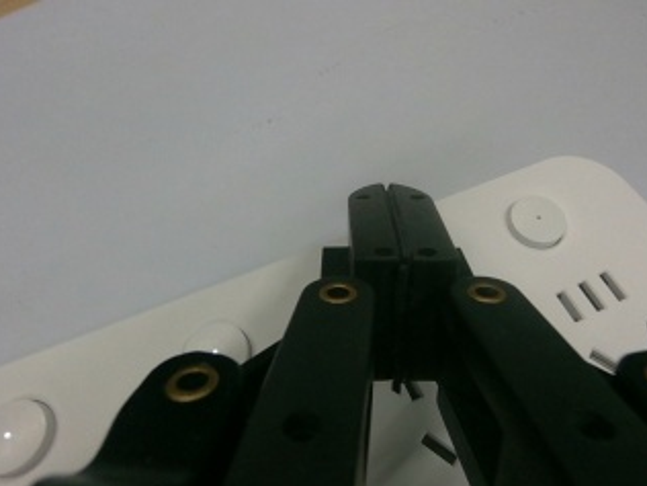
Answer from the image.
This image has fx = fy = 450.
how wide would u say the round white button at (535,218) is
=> 1.5 cm
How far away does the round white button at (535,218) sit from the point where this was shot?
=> 11.5 cm
